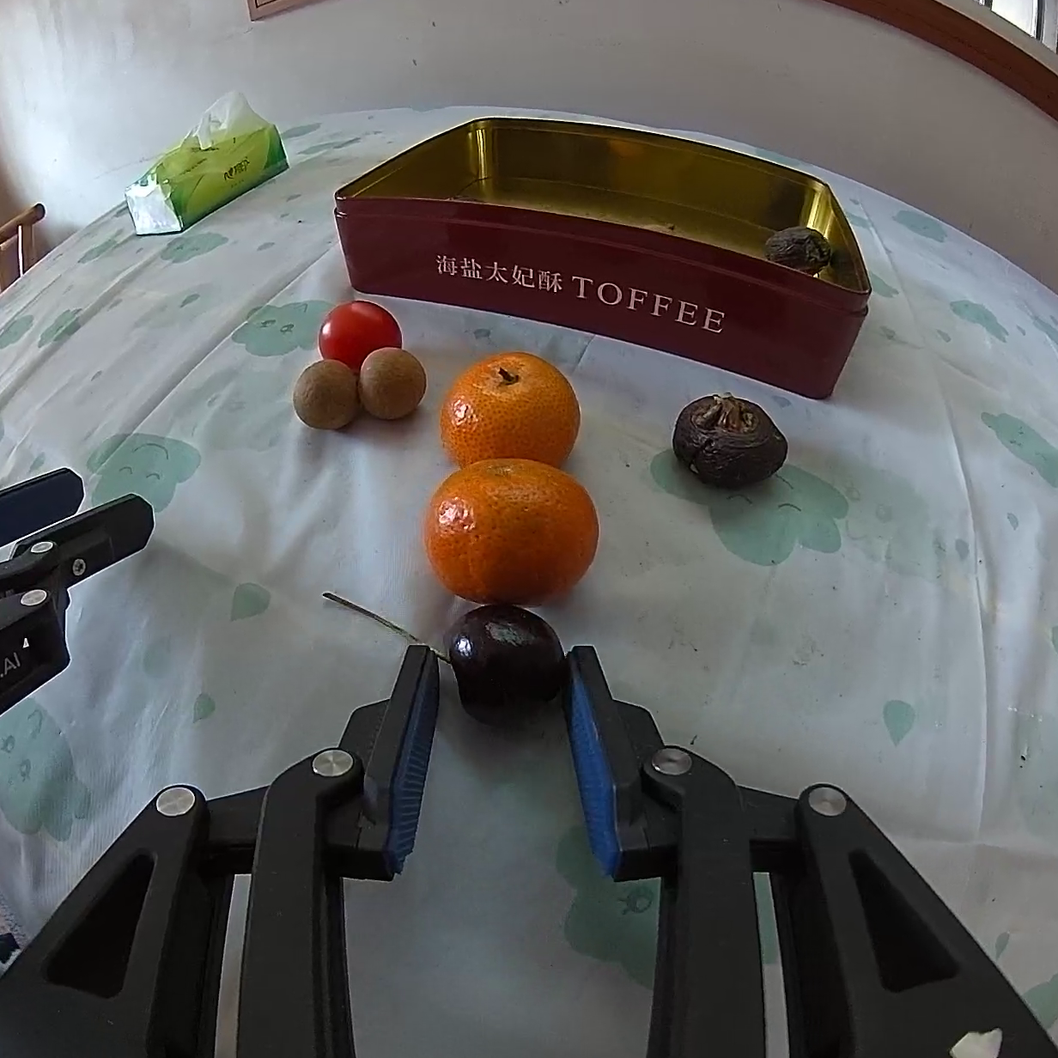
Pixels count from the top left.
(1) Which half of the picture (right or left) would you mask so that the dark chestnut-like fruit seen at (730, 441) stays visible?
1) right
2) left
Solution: 2)
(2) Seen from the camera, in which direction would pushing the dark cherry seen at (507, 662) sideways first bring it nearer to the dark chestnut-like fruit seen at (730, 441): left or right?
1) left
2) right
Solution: 2)
